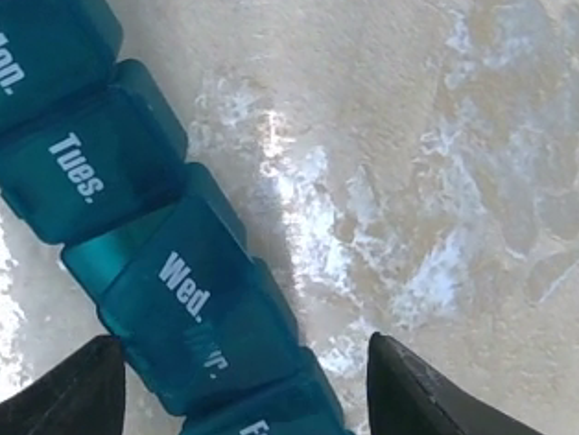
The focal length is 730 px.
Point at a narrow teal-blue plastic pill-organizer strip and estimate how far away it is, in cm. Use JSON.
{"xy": [8, 35], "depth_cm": 14.3}
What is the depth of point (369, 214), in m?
0.21
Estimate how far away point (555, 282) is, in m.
0.22
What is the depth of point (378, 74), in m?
0.20
